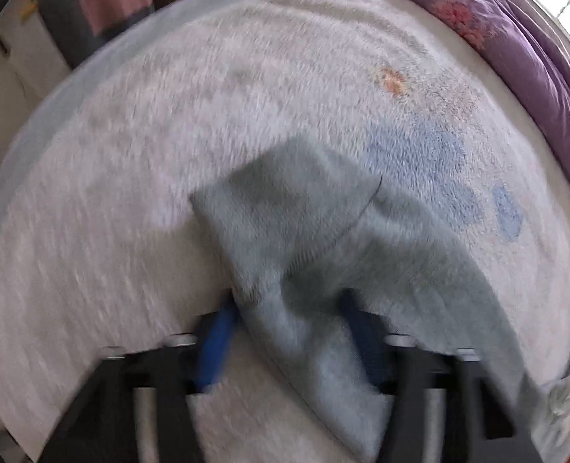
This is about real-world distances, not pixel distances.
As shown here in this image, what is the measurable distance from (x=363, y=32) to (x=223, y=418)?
368mm

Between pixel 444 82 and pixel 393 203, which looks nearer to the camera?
pixel 393 203

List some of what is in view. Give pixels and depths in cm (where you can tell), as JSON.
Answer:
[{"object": "fluffy white cover", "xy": [131, 175], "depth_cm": 14.3}, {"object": "purple quilt", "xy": [548, 76]}]

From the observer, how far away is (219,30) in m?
0.18

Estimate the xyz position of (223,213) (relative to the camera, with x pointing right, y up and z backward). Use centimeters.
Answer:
(-3.2, 0.9, -12.5)

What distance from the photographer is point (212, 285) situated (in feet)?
0.43

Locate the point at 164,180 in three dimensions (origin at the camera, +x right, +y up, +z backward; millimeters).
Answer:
(-79, 33, -144)

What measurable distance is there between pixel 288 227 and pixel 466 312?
13.9 centimetres

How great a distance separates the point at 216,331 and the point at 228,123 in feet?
0.44

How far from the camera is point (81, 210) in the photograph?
0.443ft

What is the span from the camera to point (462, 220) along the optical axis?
0.496ft

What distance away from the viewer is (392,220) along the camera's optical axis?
137 mm

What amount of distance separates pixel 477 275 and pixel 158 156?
0.810 ft

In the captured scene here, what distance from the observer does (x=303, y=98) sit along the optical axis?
165mm

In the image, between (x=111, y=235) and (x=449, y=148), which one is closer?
(x=111, y=235)

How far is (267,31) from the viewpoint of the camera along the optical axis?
18.6 centimetres

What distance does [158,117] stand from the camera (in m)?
0.15
